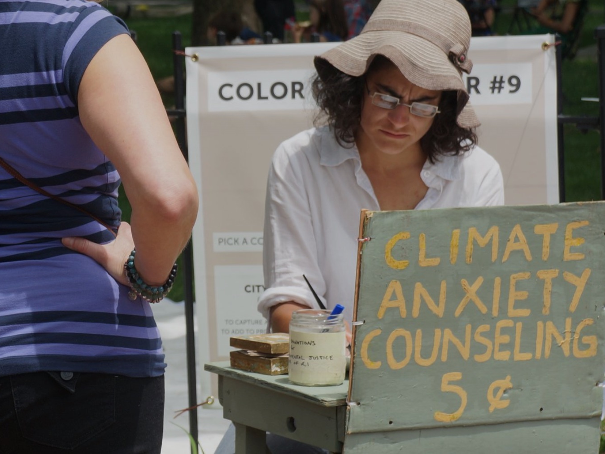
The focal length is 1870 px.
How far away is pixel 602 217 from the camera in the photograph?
10.9 feet

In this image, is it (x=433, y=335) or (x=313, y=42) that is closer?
(x=433, y=335)

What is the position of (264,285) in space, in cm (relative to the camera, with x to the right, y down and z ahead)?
(-10, 15, 492)

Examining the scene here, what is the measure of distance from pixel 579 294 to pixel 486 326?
211mm

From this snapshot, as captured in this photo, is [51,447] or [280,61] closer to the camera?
[51,447]

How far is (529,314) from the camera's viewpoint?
330 cm

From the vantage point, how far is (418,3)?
4855mm

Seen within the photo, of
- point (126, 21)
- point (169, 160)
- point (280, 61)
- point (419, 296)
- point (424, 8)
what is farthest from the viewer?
point (126, 21)

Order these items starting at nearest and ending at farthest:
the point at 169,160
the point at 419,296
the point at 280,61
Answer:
the point at 169,160
the point at 419,296
the point at 280,61

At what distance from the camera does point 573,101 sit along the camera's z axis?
20.4 meters

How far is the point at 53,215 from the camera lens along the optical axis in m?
2.80

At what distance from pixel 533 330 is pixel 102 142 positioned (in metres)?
1.05

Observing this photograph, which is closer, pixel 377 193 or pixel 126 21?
pixel 377 193

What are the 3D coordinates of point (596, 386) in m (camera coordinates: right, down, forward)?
(0.54, 0.29, 3.42)

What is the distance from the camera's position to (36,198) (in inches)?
109

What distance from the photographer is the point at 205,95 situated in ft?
19.5

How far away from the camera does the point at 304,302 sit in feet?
15.1

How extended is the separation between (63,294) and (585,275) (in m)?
1.03

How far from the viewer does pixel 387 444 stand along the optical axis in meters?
3.20

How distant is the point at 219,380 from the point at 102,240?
92 centimetres

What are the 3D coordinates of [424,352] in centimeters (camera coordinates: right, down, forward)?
(21, 21, 318)

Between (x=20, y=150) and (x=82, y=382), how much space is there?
0.36 meters

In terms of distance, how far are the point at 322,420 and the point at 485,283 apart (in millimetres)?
369
